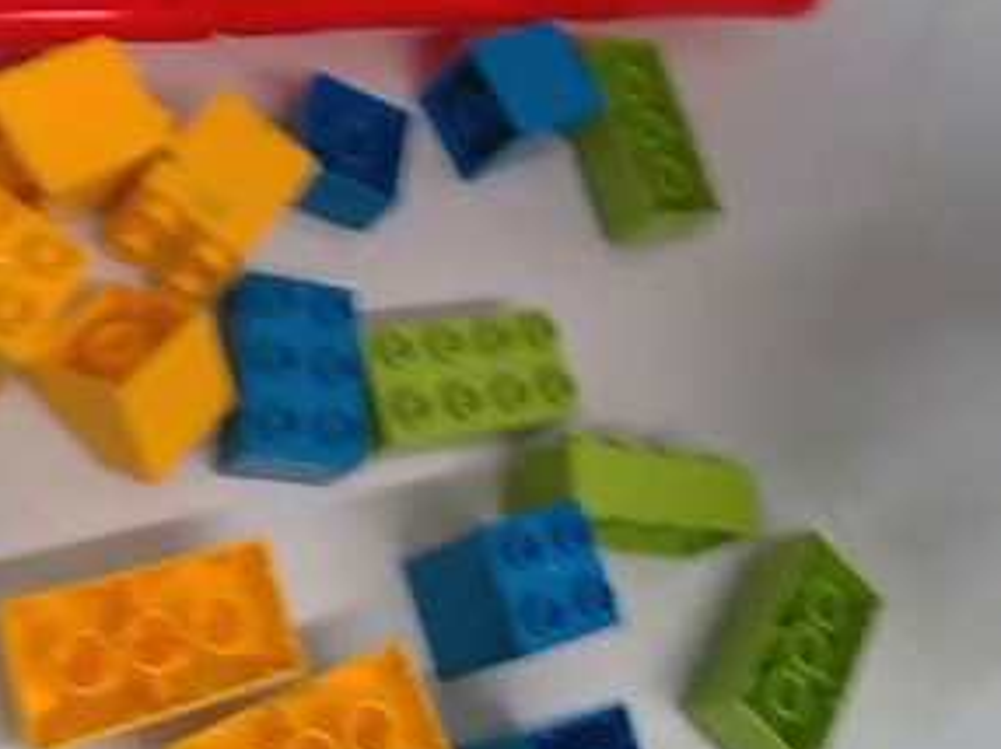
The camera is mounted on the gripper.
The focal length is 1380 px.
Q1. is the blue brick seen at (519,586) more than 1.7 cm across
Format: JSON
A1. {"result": true}

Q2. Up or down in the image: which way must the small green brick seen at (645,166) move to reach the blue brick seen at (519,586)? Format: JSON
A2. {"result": "down"}

